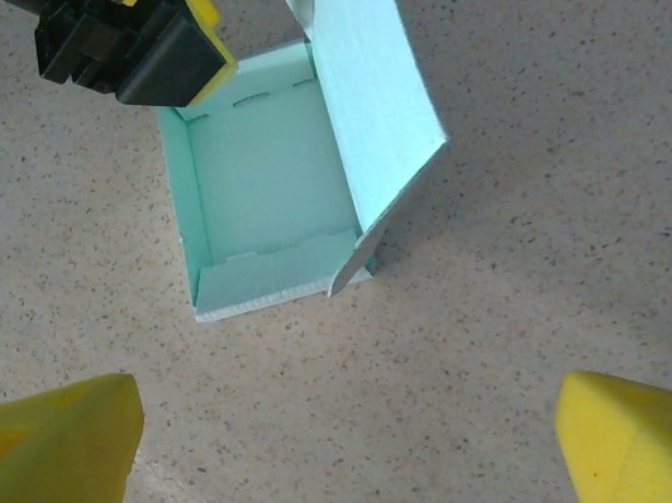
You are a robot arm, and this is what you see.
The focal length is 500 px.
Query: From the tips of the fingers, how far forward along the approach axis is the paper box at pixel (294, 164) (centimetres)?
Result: 24.6 centimeters
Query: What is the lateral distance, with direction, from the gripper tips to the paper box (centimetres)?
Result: 3.3 centimeters left
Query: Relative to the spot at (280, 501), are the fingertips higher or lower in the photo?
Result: higher
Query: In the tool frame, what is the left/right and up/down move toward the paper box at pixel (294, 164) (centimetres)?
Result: 3.3 centimeters left, 4.5 centimeters down
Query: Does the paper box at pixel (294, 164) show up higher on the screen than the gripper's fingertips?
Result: yes
